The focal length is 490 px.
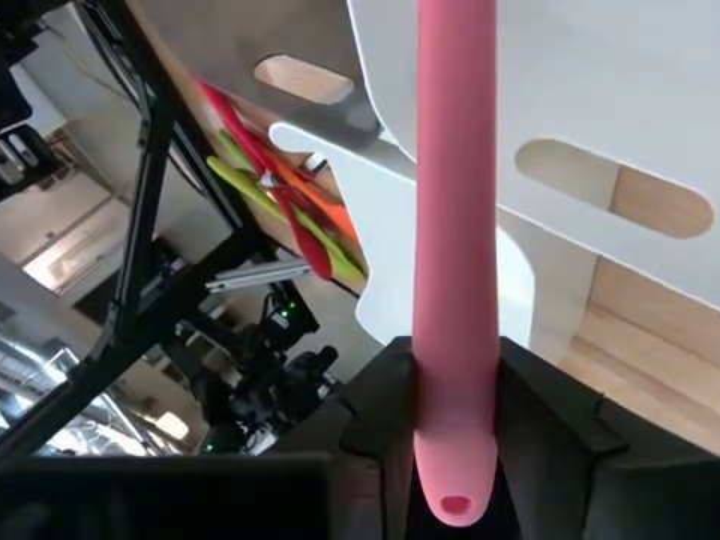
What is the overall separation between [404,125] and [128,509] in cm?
13.5

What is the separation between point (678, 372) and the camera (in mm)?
269

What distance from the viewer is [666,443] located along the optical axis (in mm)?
57

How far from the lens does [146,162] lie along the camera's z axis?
55.1 centimetres

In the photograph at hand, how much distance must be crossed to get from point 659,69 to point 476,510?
15.2 centimetres

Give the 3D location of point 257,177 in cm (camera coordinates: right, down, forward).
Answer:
(-9.6, -8.8, 47.1)

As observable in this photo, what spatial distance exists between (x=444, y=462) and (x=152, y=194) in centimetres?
54.8

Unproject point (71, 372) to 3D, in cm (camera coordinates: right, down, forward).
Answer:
(-34.8, 12.5, 61.4)

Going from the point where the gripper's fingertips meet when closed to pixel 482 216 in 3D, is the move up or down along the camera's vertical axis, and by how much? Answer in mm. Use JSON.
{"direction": "up", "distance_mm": 29}

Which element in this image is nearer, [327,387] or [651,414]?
[651,414]

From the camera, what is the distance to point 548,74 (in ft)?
0.564

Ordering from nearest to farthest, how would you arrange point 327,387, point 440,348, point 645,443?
point 645,443
point 440,348
point 327,387

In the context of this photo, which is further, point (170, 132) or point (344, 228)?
point (170, 132)

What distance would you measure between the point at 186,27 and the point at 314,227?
0.793ft

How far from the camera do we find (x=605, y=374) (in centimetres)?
32.9

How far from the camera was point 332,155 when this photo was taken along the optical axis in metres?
0.195

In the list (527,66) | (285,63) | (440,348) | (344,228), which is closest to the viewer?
(440,348)

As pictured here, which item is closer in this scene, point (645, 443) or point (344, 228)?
point (645, 443)

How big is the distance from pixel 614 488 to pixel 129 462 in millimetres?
48

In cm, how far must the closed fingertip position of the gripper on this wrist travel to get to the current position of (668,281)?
6.2

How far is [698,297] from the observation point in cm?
11.2

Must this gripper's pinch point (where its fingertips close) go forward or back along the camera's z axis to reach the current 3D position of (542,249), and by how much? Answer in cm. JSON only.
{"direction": "forward", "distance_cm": 4.8}

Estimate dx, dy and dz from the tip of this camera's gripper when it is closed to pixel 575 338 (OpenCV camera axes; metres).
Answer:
(0.129, 0.028, 0.215)

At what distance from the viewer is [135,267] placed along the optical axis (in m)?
0.593

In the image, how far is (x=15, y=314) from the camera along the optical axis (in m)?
4.581

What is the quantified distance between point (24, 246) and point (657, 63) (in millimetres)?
5345

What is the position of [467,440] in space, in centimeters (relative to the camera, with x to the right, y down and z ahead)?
(2.1, 3.3, 9.1)
